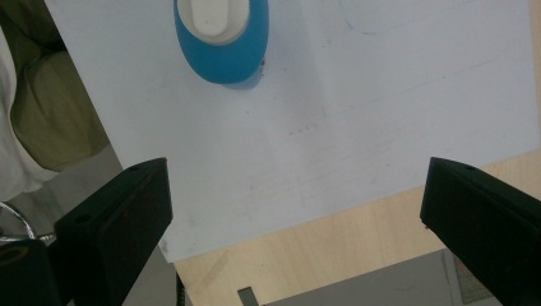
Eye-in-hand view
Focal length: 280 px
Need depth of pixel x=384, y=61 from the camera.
315 millimeters.
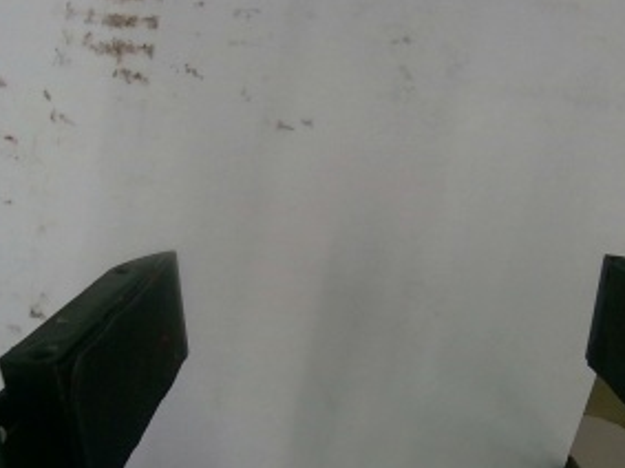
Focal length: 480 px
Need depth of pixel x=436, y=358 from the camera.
215 millimeters.
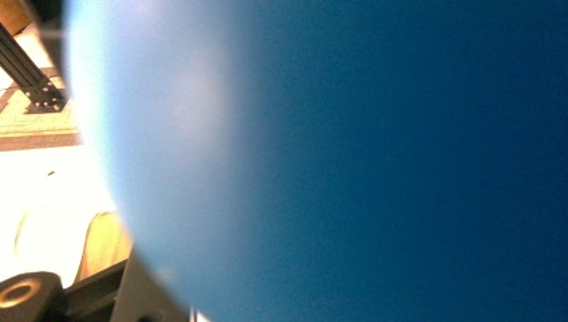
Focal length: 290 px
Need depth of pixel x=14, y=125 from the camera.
1400 millimeters.
